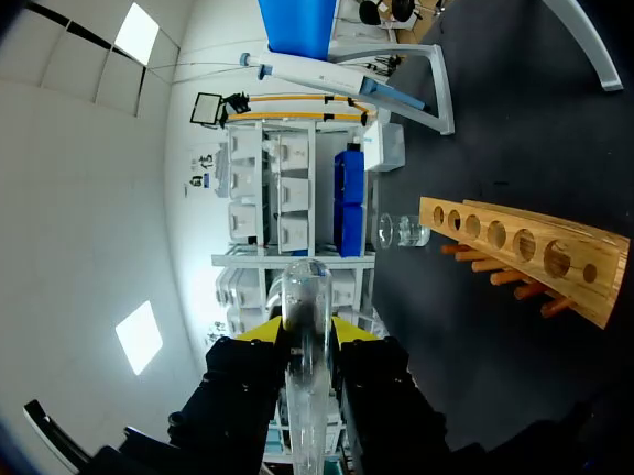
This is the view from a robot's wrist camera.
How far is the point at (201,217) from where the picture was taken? The camera is 7.7 ft from the point at (201,217).
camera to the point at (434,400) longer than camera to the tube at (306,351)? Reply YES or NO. YES.
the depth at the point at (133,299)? The point at (133,299) sits about 5.5 ft away.
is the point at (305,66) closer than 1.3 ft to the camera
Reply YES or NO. YES.
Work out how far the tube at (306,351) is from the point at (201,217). Around 8.4 ft.
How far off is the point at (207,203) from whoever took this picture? The camera is 7.6 ft from the point at (207,203).
